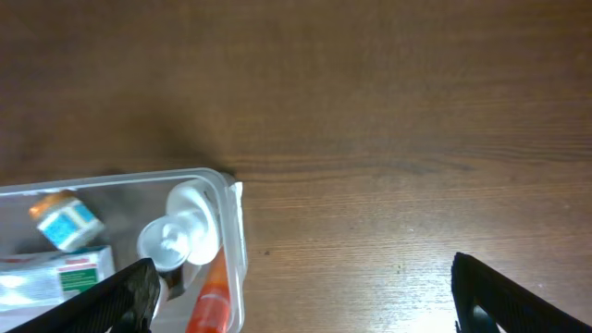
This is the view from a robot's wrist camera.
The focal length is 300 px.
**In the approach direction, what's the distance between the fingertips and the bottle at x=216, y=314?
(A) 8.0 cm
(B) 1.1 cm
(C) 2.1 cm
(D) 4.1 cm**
A

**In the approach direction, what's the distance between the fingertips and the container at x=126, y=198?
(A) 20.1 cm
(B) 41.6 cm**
A

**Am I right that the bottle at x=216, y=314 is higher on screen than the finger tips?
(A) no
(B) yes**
A

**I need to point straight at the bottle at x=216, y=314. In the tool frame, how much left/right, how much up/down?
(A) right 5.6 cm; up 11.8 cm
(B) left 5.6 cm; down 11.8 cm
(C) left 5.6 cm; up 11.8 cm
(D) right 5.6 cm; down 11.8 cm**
B

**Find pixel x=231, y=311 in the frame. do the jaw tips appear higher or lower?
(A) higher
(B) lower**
A

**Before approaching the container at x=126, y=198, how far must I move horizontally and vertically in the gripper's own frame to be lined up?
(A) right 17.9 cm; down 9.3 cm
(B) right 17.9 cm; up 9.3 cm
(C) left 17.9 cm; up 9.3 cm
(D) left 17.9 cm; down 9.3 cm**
D

